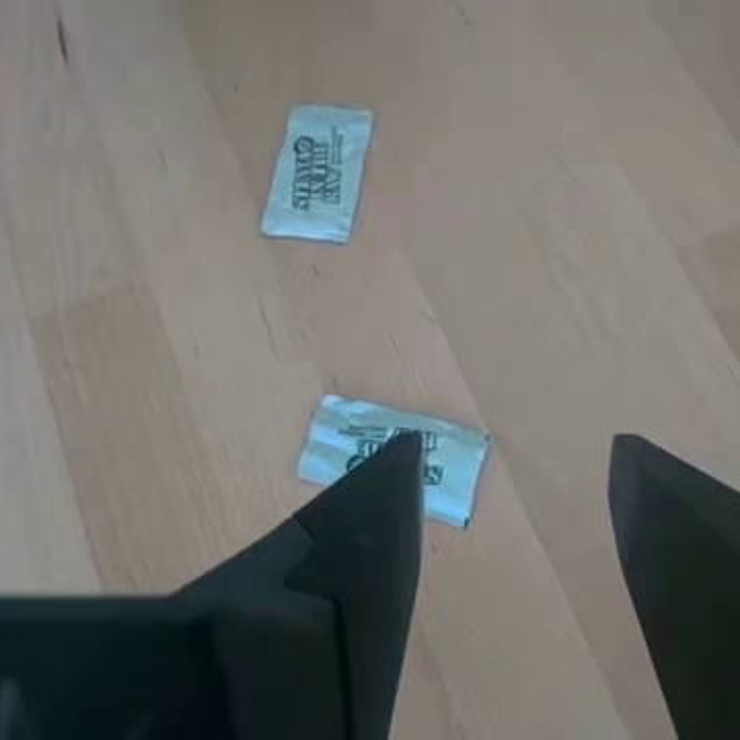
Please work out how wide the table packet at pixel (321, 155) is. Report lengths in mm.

Somewhere near 35 mm.

